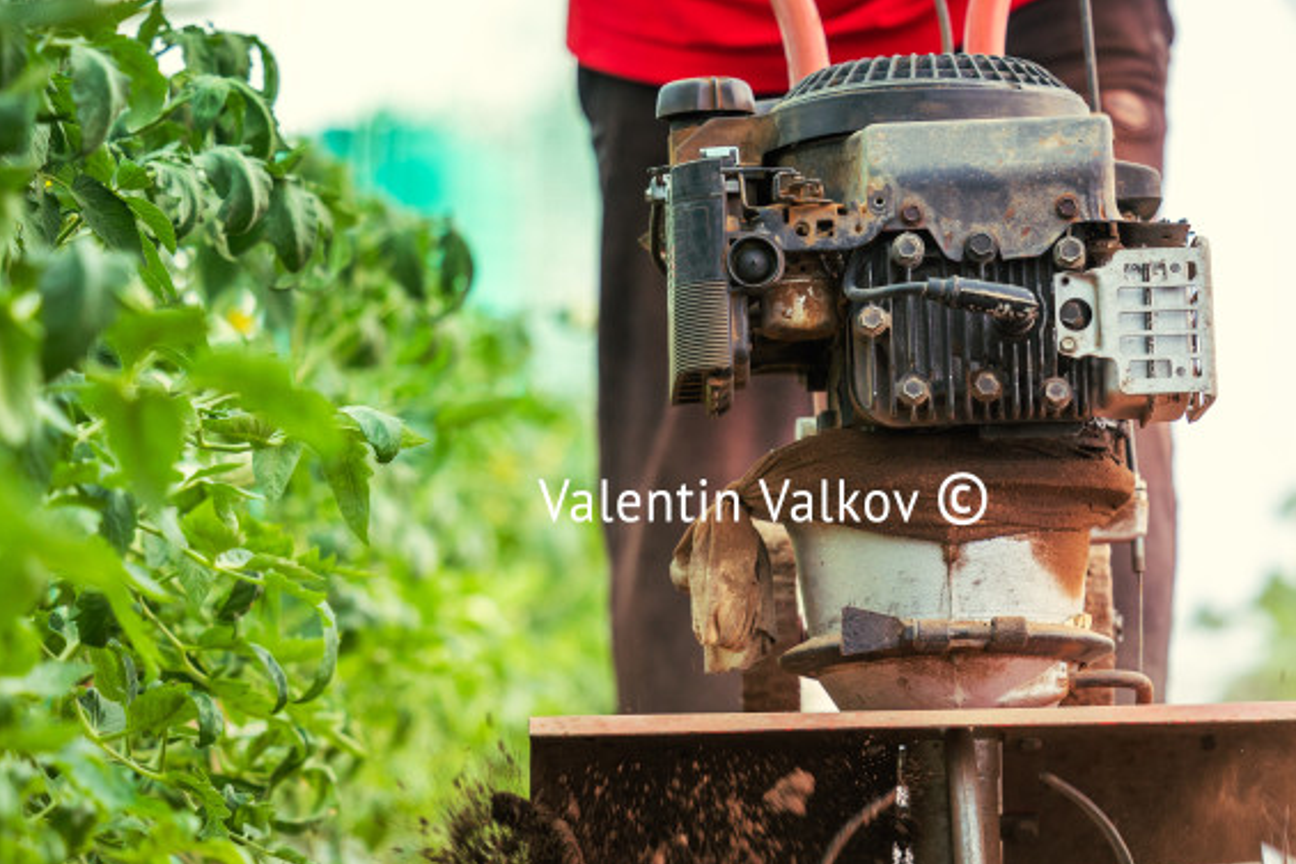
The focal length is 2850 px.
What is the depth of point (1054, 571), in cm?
199.3
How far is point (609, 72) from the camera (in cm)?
261.0
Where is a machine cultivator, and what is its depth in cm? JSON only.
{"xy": [934, 608], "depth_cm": 195.9}
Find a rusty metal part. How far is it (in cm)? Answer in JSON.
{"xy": [1047, 842], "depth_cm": 206.0}
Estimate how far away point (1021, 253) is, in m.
1.901
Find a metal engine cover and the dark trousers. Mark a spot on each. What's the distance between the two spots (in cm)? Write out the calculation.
Metal engine cover: at (927, 250), depth ≈ 190.1 cm
Dark trousers: at (783, 402), depth ≈ 262.3 cm
Gap across the image ≈ 11.8 cm
Depth gap = 262.3 - 190.1 = 72.2 cm
Total distance = sqrt(gap across the image^2 + depth gap^2) = sqrt(11.8^2 + 72.2^2) = 73.2 cm
